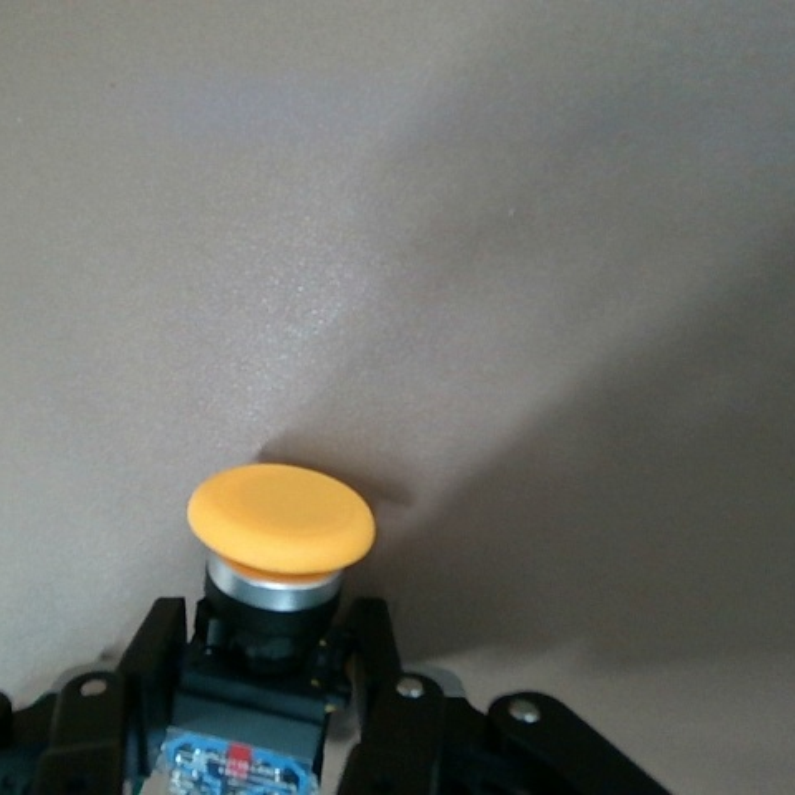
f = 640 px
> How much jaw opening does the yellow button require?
38 millimeters
